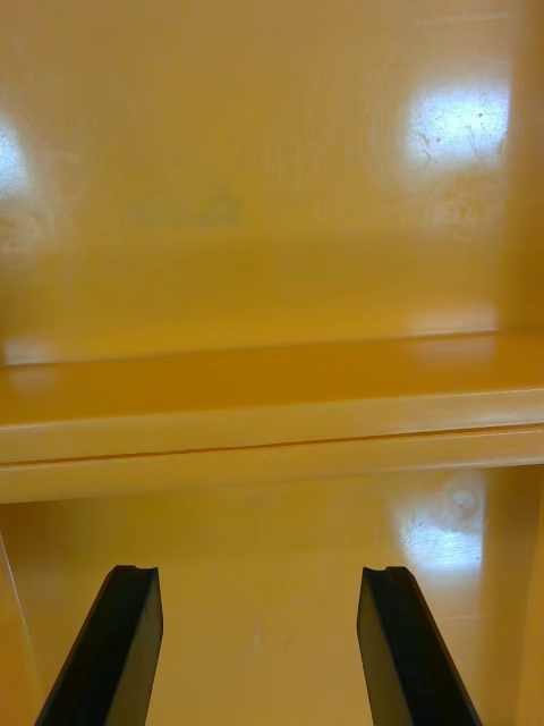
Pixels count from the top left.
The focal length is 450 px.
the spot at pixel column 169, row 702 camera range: 282 mm
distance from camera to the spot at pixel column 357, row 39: 183 mm
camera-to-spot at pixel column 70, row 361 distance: 218 mm
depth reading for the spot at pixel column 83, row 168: 193 mm
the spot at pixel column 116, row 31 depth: 179 mm
